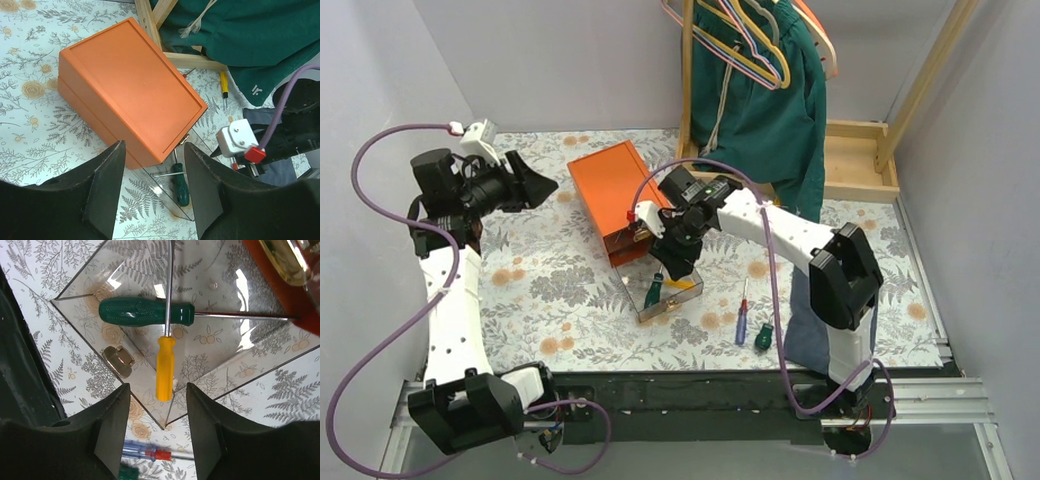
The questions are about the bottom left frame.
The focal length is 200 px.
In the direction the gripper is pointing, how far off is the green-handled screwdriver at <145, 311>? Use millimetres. 81
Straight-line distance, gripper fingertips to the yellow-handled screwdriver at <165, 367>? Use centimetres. 5.0
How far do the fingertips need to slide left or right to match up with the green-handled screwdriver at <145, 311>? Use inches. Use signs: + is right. -0.5
